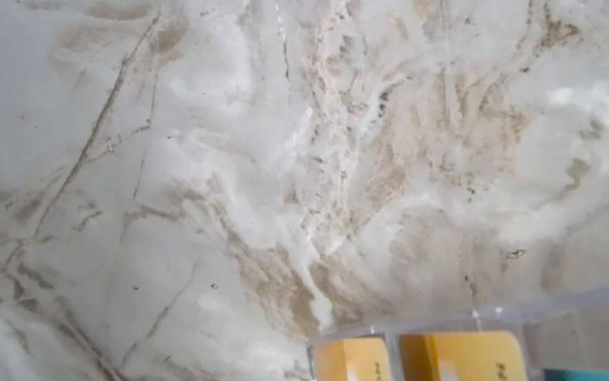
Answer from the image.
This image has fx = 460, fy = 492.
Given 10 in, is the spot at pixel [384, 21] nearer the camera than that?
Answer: yes
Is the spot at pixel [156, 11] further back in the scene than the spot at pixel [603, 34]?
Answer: yes
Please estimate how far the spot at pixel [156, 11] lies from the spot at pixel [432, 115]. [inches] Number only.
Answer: 4
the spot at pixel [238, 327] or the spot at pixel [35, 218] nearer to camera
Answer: spot at pixel [238, 327]
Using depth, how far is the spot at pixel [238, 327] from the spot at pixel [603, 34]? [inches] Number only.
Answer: 6
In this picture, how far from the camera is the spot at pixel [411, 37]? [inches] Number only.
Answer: 6
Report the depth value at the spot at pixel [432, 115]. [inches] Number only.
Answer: 6
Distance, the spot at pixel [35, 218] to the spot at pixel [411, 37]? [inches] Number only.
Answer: 6
